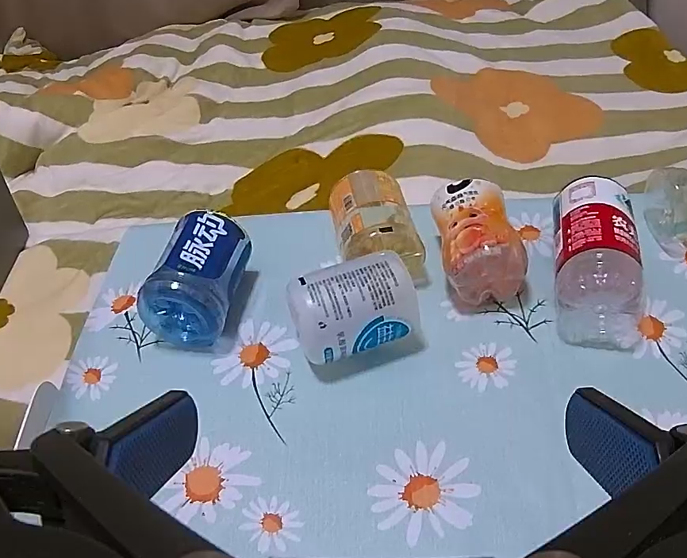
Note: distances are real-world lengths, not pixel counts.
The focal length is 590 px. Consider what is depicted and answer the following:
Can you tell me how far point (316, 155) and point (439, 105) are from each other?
0.692 feet

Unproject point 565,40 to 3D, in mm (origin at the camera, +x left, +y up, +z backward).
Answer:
(-463, 503, -1113)

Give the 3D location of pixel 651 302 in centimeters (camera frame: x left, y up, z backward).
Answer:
(-23.1, -1.9, -40.3)

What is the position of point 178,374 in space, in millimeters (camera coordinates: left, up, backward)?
(117, -68, -406)

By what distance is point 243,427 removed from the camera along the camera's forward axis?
37.1 cm

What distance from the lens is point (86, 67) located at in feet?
4.153

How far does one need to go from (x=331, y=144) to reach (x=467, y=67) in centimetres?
33.2

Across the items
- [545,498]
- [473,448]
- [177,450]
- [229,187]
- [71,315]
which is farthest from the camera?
[229,187]

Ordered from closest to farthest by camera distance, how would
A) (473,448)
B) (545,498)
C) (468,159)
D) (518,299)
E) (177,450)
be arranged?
(177,450) → (545,498) → (473,448) → (518,299) → (468,159)

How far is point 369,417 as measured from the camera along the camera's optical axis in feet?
1.203

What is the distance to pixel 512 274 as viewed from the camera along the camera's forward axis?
15.65 inches

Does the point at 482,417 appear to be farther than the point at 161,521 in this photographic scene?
Yes

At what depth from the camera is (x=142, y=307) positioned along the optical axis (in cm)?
39.6

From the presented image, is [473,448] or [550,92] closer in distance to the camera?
[473,448]

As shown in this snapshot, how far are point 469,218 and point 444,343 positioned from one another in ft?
0.292

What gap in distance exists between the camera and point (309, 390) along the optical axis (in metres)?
0.386

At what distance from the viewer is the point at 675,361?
364 millimetres

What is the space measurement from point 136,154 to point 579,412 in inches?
37.47

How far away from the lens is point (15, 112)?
0.968 meters

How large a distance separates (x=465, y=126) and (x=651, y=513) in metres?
0.862

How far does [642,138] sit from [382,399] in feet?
2.334

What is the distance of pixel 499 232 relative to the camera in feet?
1.290

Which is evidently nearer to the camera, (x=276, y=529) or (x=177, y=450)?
(x=177, y=450)
